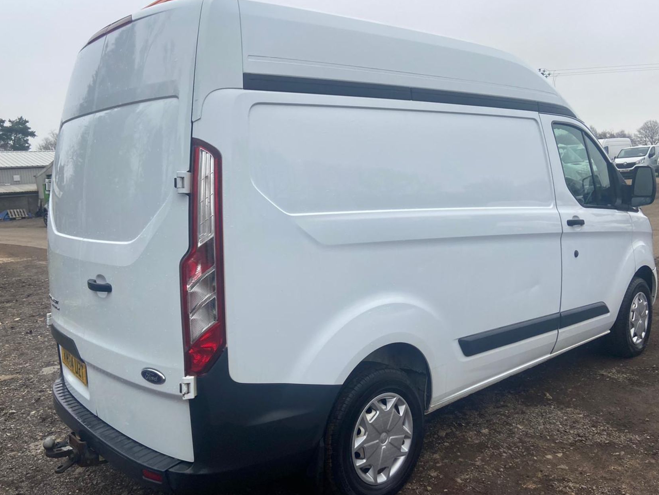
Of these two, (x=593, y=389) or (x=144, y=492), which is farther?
(x=593, y=389)

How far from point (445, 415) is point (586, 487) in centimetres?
109

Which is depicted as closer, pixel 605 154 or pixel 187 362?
pixel 187 362

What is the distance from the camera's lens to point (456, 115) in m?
3.26

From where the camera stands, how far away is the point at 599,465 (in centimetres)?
326

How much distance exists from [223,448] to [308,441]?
0.41 metres

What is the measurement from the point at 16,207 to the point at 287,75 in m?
40.2

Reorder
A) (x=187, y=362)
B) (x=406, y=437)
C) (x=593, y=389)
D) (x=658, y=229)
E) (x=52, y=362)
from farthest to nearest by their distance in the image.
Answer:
(x=658, y=229) → (x=52, y=362) → (x=593, y=389) → (x=406, y=437) → (x=187, y=362)

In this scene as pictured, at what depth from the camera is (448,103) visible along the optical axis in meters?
3.22

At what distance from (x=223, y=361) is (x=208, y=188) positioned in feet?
2.27

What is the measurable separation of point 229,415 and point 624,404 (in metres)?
3.07

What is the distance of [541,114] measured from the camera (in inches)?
155

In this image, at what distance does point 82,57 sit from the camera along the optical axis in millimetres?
2993

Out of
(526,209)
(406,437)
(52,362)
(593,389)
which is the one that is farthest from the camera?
(52,362)

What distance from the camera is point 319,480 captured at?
105 inches

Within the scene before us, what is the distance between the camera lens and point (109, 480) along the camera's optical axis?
325cm

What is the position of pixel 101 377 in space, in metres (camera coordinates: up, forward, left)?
(-0.62, 2.72, 1.09)

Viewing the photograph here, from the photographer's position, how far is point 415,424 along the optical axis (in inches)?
120

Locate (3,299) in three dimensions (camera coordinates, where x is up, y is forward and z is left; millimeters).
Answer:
(-759, 8271, 4746)

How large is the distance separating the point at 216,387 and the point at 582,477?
2154 mm

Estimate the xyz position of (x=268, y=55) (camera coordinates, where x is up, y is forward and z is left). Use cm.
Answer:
(83, 246, 26)

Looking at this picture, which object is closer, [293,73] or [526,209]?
[293,73]

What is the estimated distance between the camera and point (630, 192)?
4619mm
